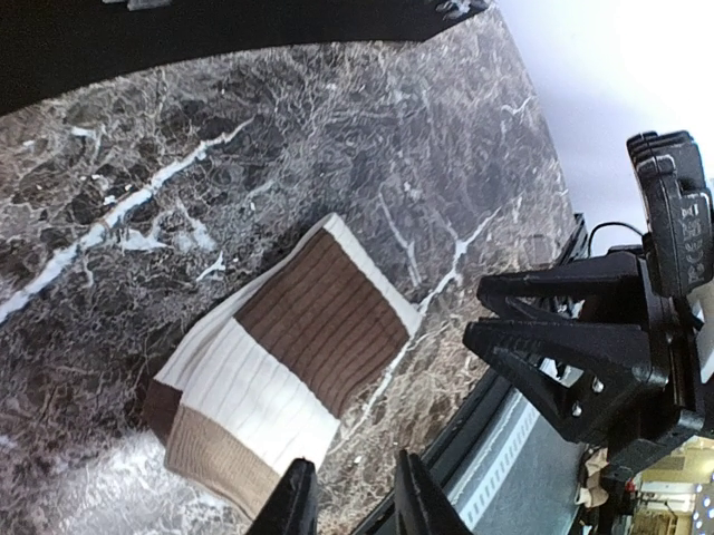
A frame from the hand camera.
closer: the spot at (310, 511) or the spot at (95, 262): The spot at (310, 511).
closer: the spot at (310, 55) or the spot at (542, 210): The spot at (310, 55).
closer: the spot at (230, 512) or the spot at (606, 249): The spot at (230, 512).
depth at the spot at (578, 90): 0.551 metres.
